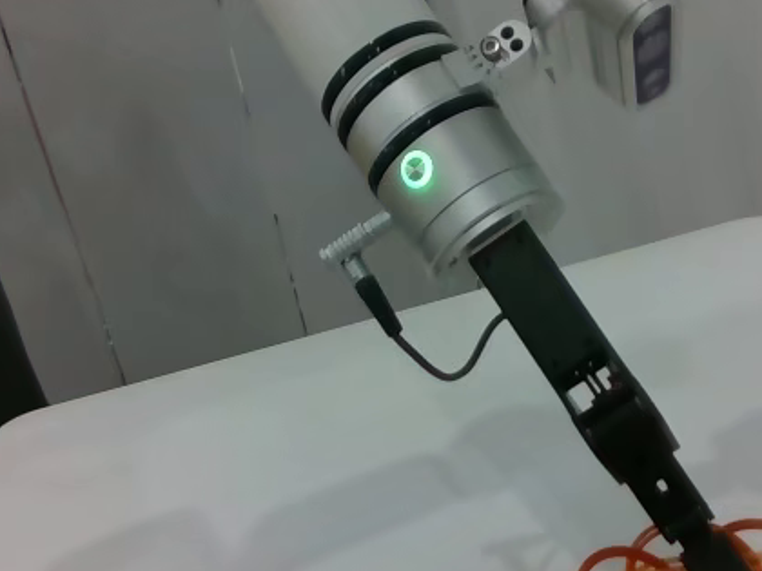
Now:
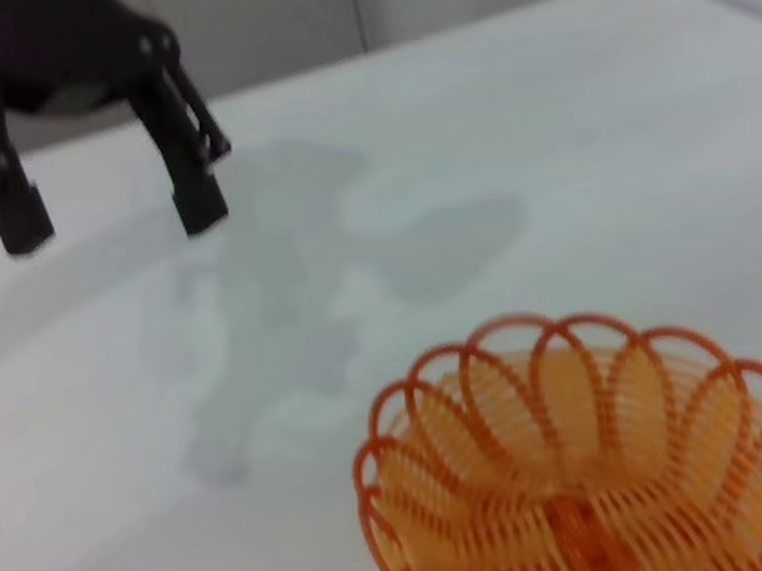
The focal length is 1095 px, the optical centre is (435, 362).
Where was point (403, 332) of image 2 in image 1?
[555, 542]
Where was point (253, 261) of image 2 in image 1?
[403, 473]
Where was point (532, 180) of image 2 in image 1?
[674, 400]
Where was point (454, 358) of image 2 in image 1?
[621, 560]
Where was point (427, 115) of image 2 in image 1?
hidden
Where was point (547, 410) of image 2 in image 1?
out of view
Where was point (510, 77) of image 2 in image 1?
[644, 306]
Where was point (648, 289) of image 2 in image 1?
out of view
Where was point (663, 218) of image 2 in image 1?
out of view
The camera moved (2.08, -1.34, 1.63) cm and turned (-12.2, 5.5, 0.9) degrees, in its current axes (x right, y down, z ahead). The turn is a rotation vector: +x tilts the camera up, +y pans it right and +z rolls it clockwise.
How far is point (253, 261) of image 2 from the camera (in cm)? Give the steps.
In image 1: (403, 473)
Lens distortion: small
With the camera's turn undone = (403, 473) rotated by (12.2, -5.5, -0.9) degrees = (297, 240)
Disparity in x = 297 - 253 = 44 px
Pixels from centre = 297 - 435 = -138 px
Depth = (focal length * move right - pixels from centre * move ahead) / disparity = (1095 * 2.08 - (-138) * 1.63) / 44 = (2277.6 - (-224.94)) / 44 = 2502.54 / 44 = 56.9 cm
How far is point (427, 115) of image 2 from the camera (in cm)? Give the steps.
In image 1: hidden, so can't triangulate
Estimated depth ~ 70.8 cm
